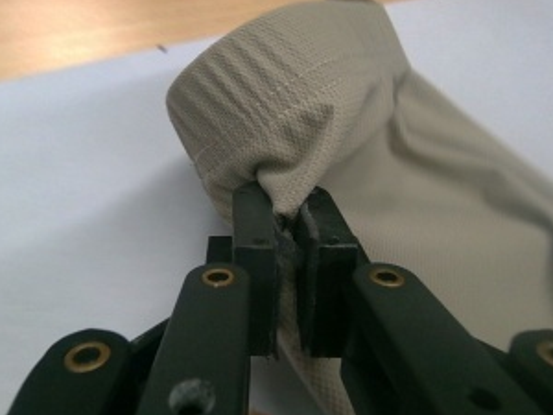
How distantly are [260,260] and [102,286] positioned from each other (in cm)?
6.6

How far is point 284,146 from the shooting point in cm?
10.1

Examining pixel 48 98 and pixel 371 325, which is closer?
pixel 371 325

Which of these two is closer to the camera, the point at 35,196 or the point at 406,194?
the point at 35,196

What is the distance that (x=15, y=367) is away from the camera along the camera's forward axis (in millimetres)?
102

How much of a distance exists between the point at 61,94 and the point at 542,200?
212 mm

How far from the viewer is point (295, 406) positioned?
12.0 centimetres

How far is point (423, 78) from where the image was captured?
22.0 cm

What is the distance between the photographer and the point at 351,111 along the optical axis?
0.105m

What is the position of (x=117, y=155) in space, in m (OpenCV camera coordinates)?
(-0.059, -0.019, 0.144)

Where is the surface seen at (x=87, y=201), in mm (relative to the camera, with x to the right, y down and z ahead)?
(-65, -2, 131)

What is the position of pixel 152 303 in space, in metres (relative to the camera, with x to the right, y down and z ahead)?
(-0.039, 0.030, 0.121)

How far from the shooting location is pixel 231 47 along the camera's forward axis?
99 millimetres

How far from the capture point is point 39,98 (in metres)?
0.145

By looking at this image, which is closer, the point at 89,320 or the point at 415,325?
the point at 415,325

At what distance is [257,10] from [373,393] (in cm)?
23.5

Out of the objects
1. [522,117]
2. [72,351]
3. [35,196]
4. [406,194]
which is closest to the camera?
[72,351]

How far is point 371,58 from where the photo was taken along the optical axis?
0.123 meters

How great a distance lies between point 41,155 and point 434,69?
20.4 cm

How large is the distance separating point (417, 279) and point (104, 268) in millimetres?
93

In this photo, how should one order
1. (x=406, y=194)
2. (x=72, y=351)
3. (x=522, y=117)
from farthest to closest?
(x=522, y=117) > (x=406, y=194) > (x=72, y=351)

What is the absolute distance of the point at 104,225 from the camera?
5.07 inches

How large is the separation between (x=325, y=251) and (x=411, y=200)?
0.107 meters
